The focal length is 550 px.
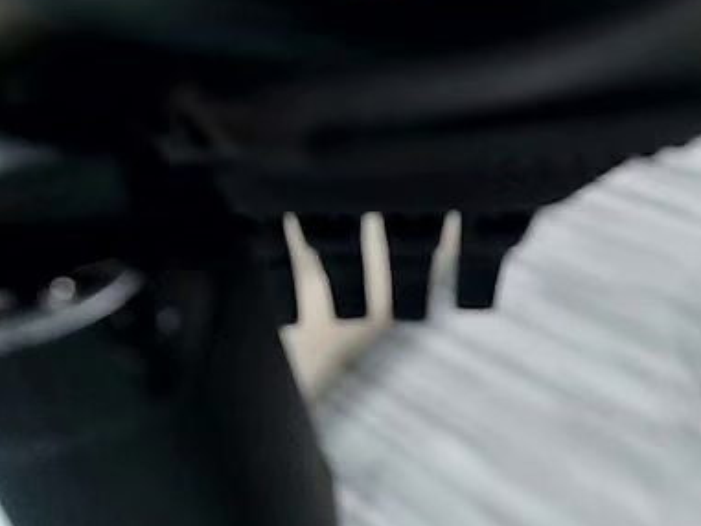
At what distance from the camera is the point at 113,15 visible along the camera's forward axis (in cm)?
4.7

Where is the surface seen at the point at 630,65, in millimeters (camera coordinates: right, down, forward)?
(25, -17, 49)

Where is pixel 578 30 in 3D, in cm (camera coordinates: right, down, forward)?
(1.9, -1.9, 4.7)

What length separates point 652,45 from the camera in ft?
0.16

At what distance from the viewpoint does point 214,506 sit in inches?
2.19

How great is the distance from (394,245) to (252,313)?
0.06 metres

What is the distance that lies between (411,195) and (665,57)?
2.9 centimetres

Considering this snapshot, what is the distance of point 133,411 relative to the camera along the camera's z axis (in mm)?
50

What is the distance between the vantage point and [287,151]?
0.185ft

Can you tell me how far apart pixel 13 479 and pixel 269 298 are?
30 mm

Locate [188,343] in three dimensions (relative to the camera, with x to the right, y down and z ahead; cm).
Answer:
(-1.5, 0.8, 5.3)

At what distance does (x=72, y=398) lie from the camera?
49mm

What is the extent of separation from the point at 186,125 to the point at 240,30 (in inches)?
0.45

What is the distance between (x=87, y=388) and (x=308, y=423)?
2.7 centimetres

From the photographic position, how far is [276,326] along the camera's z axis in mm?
65

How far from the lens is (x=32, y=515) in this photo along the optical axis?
0.174 feet

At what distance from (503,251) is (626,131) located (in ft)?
0.20

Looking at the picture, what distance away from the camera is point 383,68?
1.92 inches
